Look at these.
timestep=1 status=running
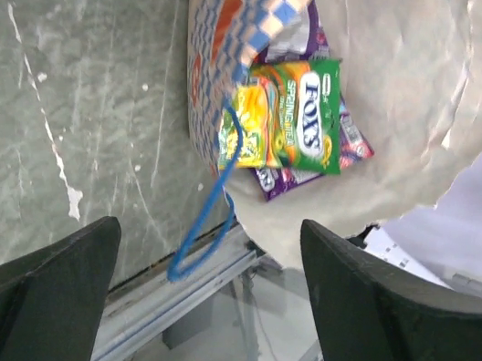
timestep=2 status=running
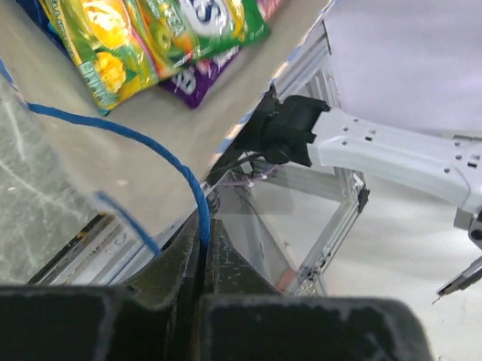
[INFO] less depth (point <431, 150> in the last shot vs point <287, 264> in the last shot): point <431, 150> in the last shot
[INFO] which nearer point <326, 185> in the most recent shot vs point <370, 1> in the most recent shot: point <370, 1> in the most recent shot
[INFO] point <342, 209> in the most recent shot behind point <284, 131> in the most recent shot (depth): 52.2 centimetres
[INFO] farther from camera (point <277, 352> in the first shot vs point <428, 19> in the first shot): point <277, 352> in the first shot
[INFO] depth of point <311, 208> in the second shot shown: 123.5 centimetres
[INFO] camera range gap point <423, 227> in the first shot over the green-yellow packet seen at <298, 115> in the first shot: 43.0 centimetres
